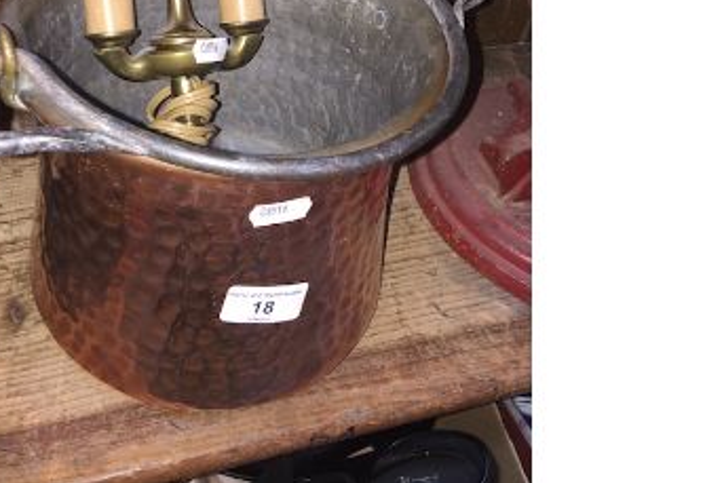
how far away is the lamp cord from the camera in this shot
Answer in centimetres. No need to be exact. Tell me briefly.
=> About 84 centimetres from the camera.
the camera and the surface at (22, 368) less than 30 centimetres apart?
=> No
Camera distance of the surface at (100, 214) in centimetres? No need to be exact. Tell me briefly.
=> Roughly 76 centimetres from the viewpoint.
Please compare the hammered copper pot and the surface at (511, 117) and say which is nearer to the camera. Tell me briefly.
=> The hammered copper pot, I think.
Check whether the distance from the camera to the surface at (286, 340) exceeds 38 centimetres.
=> Yes
